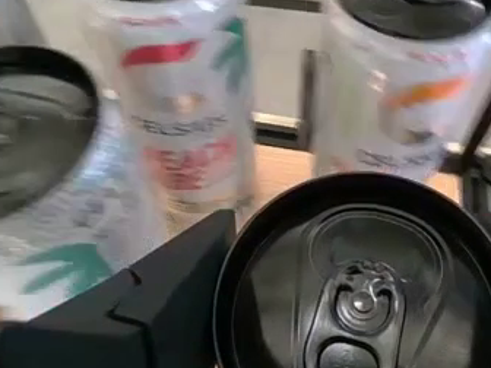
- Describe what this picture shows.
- A close-up, slightly blurry view of several drink cans with black tops, mostly white with colorful markings, and a dark gripper part among them.
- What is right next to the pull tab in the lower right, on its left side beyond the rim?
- A dark, angular piece that looks like part of the gripper is just to the left of the rim.
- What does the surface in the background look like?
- It is a light brown, wood-like surface.
